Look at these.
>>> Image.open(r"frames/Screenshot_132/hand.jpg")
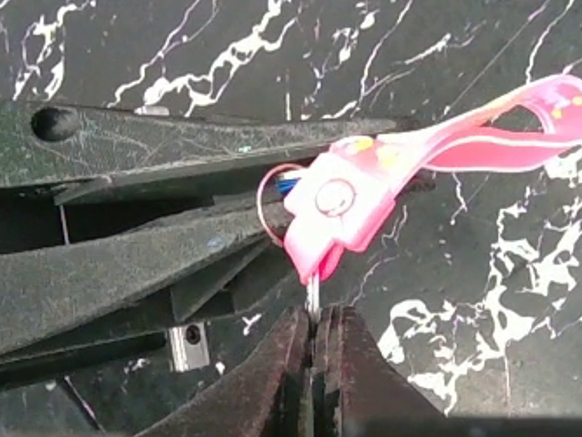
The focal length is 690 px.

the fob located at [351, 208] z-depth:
13 cm
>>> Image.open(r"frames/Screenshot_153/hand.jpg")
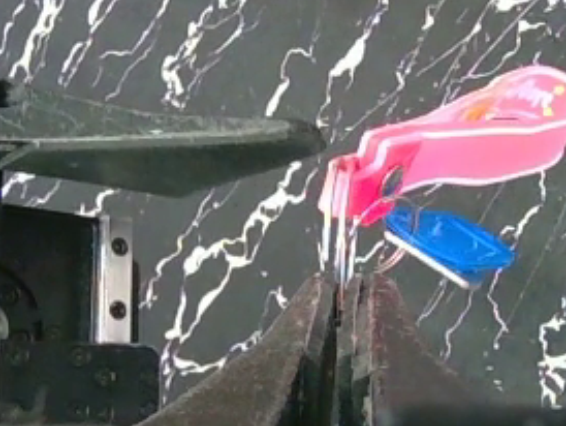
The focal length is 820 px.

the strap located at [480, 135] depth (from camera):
17 cm
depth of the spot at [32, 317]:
24 cm
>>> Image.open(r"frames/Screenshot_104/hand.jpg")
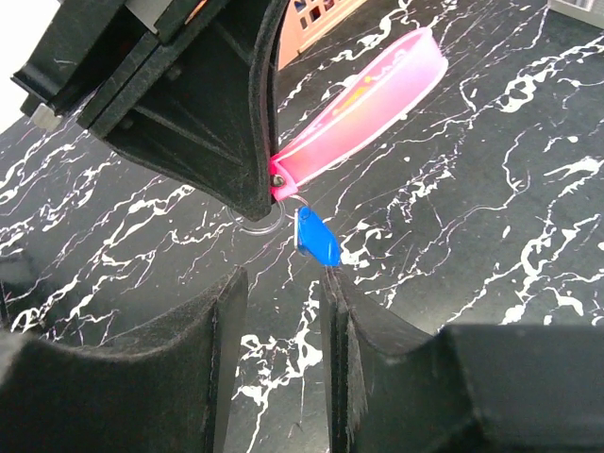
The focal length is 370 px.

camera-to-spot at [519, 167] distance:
29 cm
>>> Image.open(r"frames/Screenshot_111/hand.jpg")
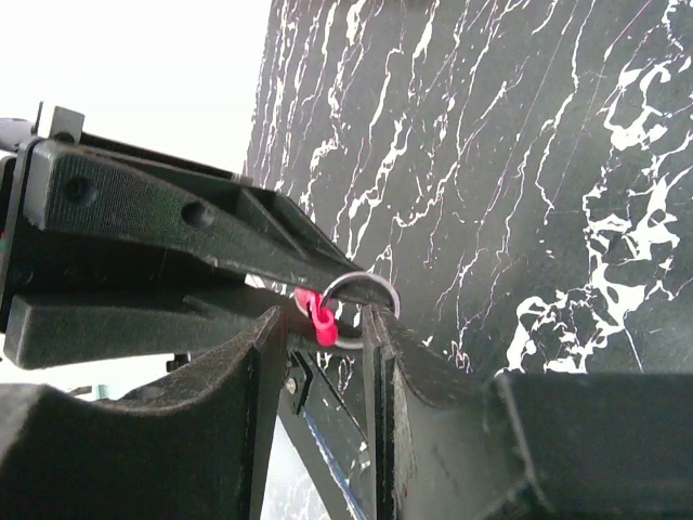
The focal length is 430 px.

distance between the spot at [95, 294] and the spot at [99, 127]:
60 cm
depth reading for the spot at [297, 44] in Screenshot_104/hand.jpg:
43 cm
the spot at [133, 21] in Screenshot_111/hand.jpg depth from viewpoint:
58 cm
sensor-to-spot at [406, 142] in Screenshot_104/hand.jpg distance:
34 cm
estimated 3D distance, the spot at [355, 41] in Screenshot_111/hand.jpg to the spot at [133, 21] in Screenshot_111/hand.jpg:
35 cm
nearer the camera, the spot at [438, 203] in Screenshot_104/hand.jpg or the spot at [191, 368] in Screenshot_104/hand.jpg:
The spot at [191, 368] in Screenshot_104/hand.jpg
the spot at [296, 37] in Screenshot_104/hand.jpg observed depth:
42 cm
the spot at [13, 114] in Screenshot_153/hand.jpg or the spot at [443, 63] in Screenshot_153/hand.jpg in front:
The spot at [13, 114] in Screenshot_153/hand.jpg
